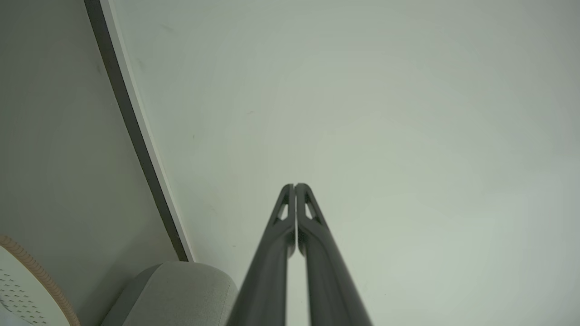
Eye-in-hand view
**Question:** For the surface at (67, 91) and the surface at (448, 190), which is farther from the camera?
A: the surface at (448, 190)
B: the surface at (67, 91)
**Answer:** A

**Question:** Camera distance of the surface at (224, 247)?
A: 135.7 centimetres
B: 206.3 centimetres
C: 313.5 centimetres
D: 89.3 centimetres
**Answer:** D

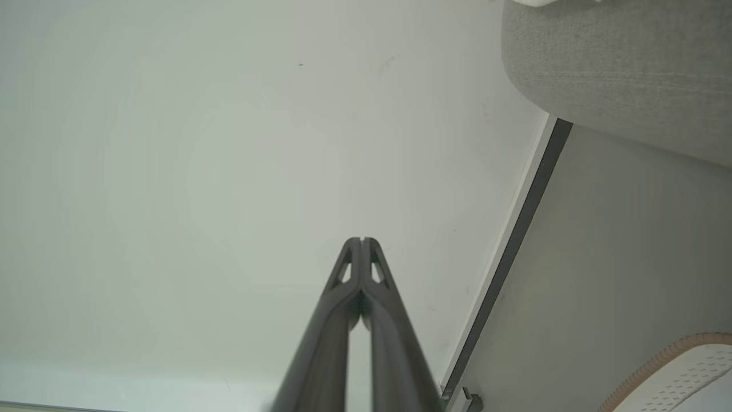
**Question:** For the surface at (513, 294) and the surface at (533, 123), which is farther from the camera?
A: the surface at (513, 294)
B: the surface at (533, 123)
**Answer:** A

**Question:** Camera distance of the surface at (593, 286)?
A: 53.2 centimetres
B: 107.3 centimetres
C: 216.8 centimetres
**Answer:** A

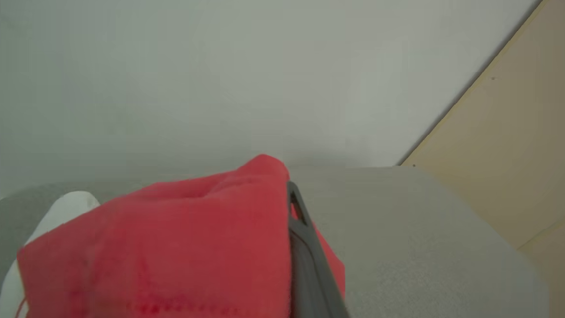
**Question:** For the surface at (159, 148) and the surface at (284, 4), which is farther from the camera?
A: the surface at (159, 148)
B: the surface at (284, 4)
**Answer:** A

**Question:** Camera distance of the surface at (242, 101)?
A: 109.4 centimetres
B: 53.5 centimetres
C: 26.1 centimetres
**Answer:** B

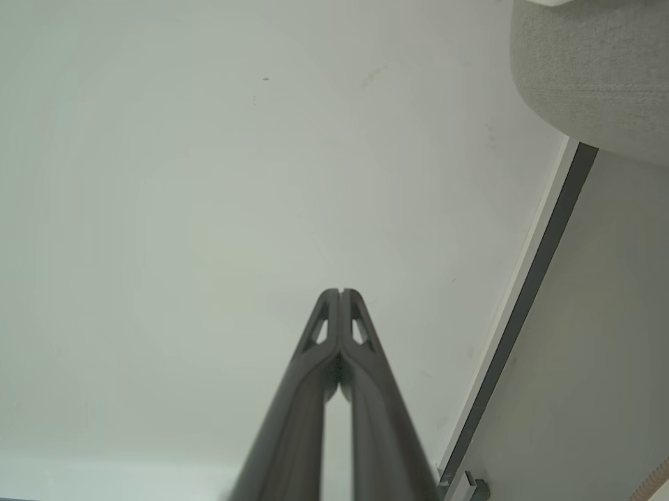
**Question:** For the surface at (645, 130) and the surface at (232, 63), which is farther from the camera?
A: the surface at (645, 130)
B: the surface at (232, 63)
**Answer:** B

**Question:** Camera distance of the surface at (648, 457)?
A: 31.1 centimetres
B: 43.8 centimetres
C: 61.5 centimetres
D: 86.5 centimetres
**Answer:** B

